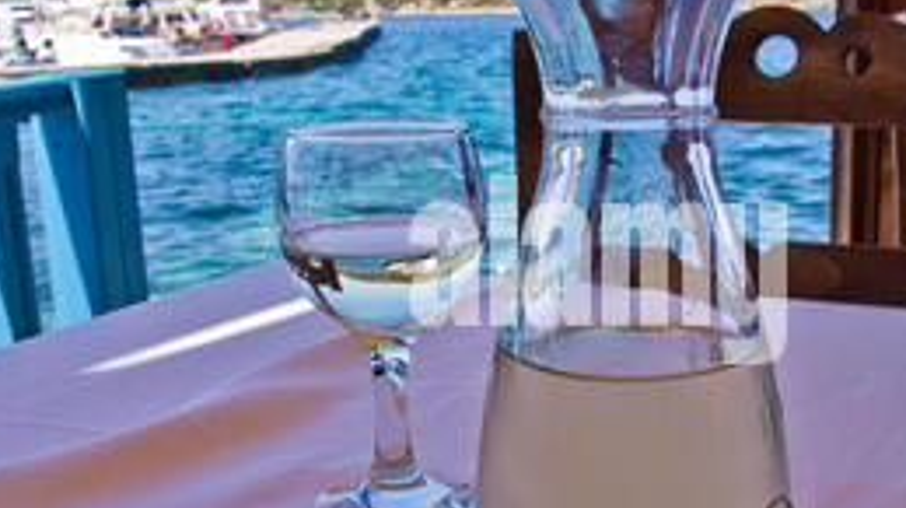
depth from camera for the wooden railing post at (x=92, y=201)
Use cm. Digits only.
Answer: 177.1
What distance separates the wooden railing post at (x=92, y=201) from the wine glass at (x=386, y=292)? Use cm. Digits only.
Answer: 134.8
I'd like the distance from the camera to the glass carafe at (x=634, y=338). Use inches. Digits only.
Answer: 17.5
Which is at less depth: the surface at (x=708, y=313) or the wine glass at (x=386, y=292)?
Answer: surface at (x=708, y=313)
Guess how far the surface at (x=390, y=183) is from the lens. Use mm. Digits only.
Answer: 540
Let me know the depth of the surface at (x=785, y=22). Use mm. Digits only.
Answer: 998
